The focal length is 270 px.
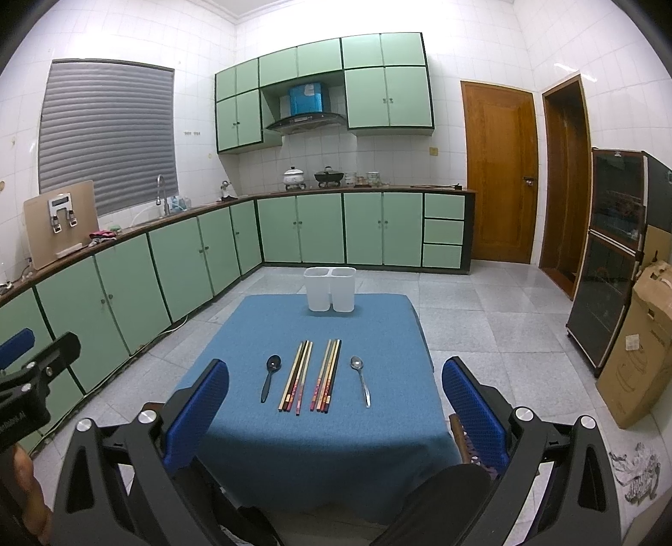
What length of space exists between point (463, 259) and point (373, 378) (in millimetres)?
2064

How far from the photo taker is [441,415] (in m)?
0.41

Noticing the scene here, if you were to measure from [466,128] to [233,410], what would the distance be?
9.791ft

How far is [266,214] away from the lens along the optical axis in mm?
2626

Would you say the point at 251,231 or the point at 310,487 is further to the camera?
the point at 251,231

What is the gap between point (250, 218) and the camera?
2.57 metres

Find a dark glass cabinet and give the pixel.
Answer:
[615, 258]

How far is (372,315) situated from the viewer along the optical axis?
2.552ft

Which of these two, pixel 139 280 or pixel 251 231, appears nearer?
pixel 139 280

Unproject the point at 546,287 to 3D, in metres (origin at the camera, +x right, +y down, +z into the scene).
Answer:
(1.986, 0.115, 1.899)

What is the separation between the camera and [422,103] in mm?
1911

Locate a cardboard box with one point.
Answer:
(641, 348)

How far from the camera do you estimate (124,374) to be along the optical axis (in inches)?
44.76

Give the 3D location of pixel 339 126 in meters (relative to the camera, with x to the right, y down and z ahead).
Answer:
(0.043, -1.610, 2.589)

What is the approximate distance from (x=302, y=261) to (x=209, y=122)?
6.455 feet

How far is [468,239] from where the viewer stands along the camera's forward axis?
2.16 meters

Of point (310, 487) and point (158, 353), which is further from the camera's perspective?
point (158, 353)

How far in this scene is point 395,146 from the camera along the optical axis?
99.24 inches

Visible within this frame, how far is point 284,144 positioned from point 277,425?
3045 mm
